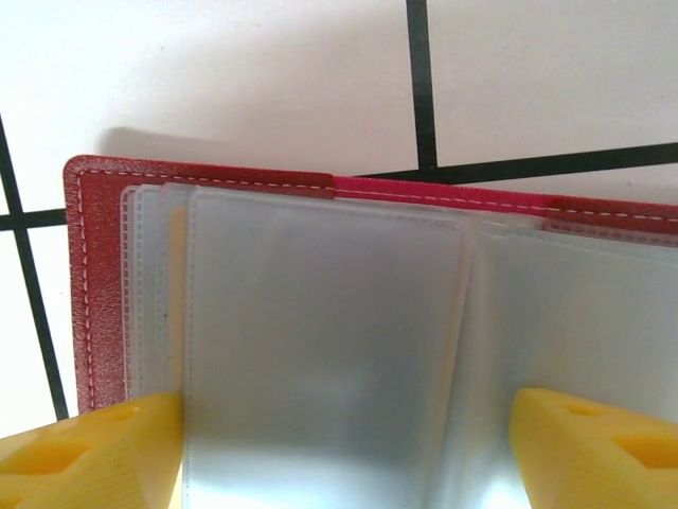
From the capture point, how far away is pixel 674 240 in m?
0.078

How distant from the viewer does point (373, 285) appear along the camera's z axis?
0.272 feet

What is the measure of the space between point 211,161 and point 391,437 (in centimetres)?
7.1

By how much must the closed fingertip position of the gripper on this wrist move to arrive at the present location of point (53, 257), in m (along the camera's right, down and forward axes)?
(-0.073, -0.035, 0.010)

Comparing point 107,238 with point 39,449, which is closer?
point 39,449

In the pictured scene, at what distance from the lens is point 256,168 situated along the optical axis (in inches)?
3.62

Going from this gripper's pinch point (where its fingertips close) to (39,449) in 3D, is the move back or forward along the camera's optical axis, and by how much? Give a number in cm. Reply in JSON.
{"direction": "back", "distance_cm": 2.3}

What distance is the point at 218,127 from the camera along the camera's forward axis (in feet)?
0.301

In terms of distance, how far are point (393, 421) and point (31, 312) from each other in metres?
0.095

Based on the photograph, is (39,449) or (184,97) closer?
(39,449)

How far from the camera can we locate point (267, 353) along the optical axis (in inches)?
3.43

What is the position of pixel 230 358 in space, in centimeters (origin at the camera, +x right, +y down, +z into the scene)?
(-2.3, 2.1, 8.8)

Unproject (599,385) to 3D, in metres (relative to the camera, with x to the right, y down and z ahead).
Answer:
(0.052, 0.025, 0.083)

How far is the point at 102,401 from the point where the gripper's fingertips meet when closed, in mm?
59

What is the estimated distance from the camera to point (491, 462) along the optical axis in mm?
89

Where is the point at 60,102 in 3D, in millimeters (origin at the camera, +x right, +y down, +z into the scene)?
(-64, -36, 95)

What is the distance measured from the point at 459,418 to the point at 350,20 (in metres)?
0.085

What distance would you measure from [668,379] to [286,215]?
8.1 centimetres

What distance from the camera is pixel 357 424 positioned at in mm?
88

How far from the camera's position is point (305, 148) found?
0.090 metres

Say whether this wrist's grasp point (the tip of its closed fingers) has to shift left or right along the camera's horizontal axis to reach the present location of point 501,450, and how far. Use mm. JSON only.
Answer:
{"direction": "right", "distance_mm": 33}

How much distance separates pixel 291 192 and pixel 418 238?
1.04 inches

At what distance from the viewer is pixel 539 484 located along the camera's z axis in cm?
8.0
